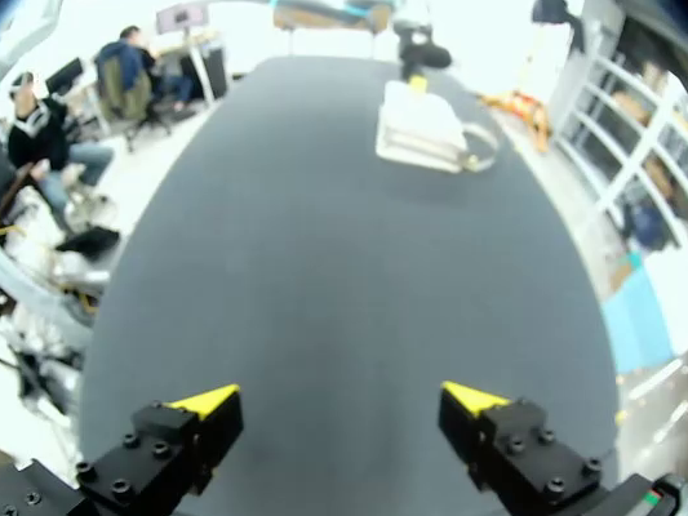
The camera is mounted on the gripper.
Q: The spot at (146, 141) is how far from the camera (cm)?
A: ~183.5cm
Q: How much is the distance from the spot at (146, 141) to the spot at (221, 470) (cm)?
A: ~266.8cm
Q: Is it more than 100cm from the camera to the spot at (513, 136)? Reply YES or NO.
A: YES
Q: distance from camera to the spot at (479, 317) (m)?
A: ~0.261m
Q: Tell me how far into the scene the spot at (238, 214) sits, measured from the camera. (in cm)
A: ~31.3cm
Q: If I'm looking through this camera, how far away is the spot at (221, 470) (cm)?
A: ~15.8cm
